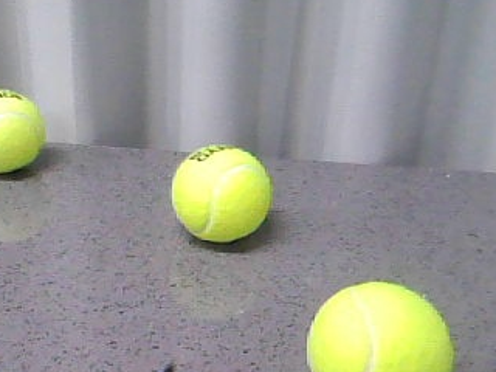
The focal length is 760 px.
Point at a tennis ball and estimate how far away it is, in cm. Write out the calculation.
Position in the image: (380, 351)
Edges: (307, 351), (453, 351)
Size in the image = 453 − 307 = 146 px
True size ≈ 6.6 cm
Distance = focal length × true size / size in the image = 760 × 6.6 / 146 = 34.4 cm
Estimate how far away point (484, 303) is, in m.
0.46
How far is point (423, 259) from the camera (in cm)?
51.0
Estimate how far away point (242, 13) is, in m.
0.61
